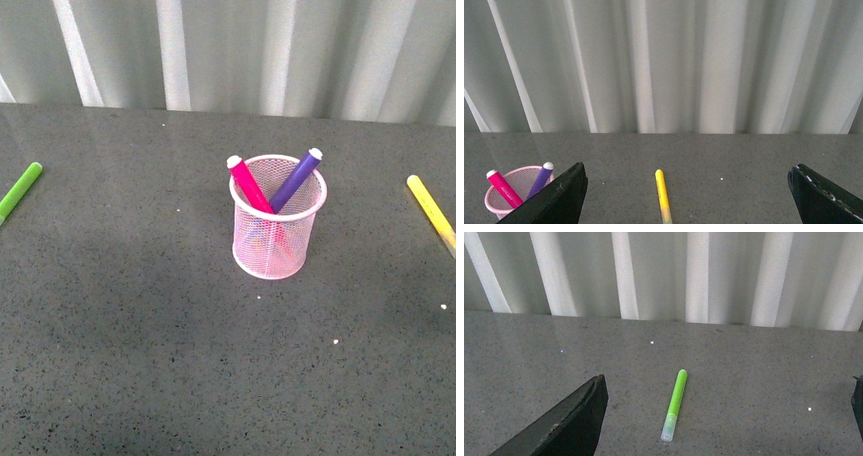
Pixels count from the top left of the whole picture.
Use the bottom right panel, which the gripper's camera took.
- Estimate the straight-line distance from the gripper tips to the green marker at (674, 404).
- Approximately 37.3 centimeters
